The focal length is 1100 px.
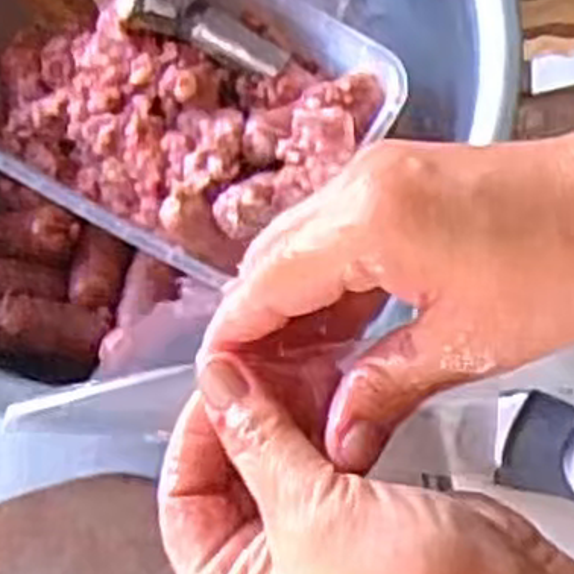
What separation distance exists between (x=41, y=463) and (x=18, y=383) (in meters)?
0.12

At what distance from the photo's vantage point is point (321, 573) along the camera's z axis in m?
0.29

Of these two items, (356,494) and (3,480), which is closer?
(356,494)

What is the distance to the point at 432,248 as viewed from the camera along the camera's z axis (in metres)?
0.29

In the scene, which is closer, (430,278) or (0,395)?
(430,278)

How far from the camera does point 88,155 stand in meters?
0.60

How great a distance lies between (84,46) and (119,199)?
8.8 centimetres

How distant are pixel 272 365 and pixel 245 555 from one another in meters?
0.06

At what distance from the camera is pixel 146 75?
0.58 metres

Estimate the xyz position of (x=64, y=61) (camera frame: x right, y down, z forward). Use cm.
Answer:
(-12.5, -12.7, 61.8)

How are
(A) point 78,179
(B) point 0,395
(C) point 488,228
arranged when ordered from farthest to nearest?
(A) point 78,179, (B) point 0,395, (C) point 488,228

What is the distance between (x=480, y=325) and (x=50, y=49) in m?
0.40

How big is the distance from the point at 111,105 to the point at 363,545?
35.7 centimetres

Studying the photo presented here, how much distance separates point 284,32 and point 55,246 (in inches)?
6.81

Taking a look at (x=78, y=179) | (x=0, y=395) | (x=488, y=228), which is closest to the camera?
(x=488, y=228)

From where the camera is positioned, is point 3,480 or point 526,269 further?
point 3,480

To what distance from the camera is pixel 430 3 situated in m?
0.61

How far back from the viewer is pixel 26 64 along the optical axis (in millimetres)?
637

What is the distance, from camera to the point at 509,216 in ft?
0.95

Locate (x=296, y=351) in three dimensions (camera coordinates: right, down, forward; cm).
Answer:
(0.3, 2.0, 35.2)

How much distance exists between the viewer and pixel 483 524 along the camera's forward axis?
301 millimetres

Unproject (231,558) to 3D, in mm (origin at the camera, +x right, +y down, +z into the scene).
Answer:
(-16, 77, 319)

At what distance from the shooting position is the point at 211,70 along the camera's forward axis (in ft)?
1.96
